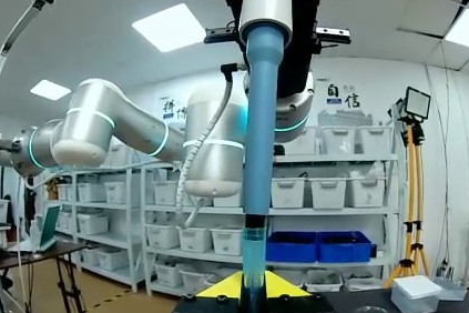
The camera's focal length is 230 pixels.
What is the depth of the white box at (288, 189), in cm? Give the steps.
Actual span ≈ 23.3 cm
Edges: (288, 178), (288, 208)
Apparent span = 208 - 178 = 30 px
Distance from the camera = focal length * actual span / apparent span = 230 * 23.3 / 30 = 178.6 cm
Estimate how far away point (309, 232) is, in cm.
224.3
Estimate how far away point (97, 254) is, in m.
2.395
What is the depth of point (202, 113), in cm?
34.9
